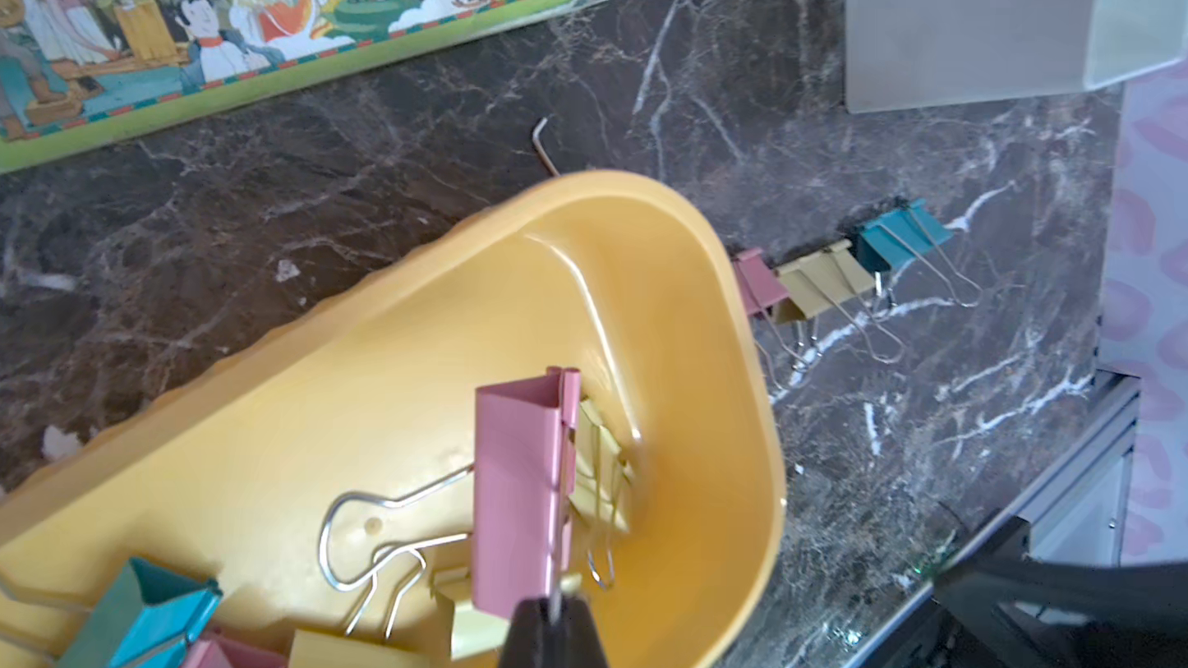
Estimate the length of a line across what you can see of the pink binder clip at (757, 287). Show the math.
Actual span ≈ 2.5 cm
Edges: (736, 255), (770, 305)
Span in the image = √((770 − 736)² + (305 − 255)²) = 60 px
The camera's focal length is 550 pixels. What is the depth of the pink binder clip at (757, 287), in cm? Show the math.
Depth = focal length × actual span ÷ span in the image = 550 × 2.5 ÷ 60 = 22.9 cm
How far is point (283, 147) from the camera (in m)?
0.157
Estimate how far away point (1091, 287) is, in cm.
43.7
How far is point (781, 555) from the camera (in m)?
0.310
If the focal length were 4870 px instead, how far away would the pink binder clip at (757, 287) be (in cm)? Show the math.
Depth = focal length × actual span ÷ span in the image = 4870 × 2.5 ÷ 60 = 202.9 cm
